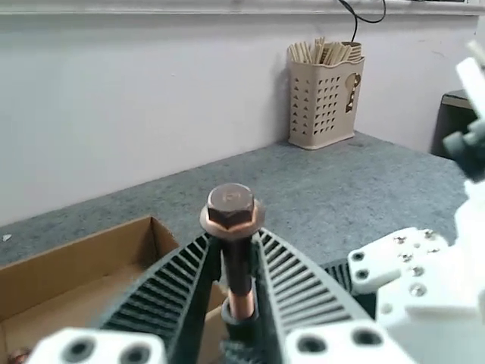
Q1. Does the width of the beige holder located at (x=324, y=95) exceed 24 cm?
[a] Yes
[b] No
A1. b

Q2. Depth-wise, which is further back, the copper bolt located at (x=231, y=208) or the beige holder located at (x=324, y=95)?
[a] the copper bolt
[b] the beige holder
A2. b

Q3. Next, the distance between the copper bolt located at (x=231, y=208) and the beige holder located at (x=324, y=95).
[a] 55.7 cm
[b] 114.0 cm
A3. a

